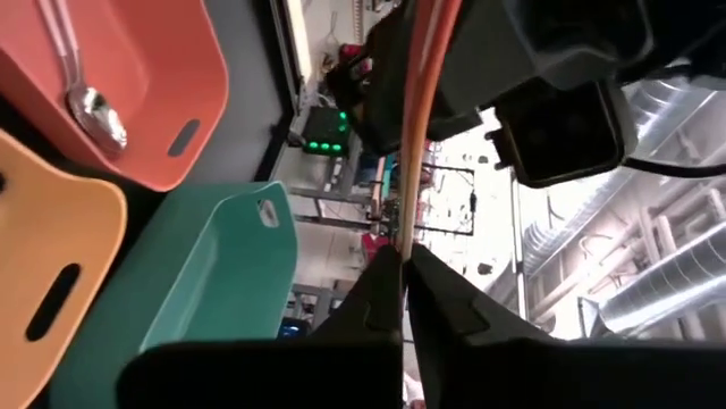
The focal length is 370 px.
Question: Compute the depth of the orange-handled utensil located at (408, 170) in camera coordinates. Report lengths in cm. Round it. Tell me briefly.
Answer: The orange-handled utensil located at (408, 170) sits about 8 cm away.

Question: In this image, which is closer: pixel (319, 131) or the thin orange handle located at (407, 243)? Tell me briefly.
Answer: Going with the thin orange handle located at (407, 243).

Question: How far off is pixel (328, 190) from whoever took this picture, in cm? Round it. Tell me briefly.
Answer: 371 cm from the camera.

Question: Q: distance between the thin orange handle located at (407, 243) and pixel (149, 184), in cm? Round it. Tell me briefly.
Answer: About 24 cm.

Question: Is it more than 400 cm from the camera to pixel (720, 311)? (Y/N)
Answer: N

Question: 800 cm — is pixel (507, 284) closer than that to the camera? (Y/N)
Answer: Y

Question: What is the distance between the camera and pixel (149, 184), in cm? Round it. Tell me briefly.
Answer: I'd estimate 27 cm.

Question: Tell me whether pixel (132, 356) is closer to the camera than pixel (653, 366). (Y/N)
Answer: N

